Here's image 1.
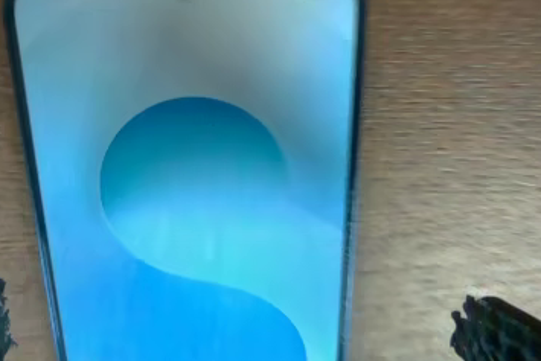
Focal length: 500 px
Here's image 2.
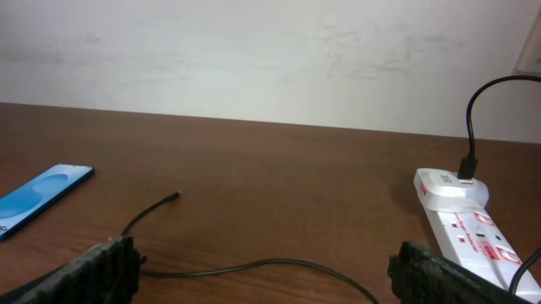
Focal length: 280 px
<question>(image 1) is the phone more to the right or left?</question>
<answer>Left.</answer>
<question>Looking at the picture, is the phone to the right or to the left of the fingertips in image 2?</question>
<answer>Left.</answer>
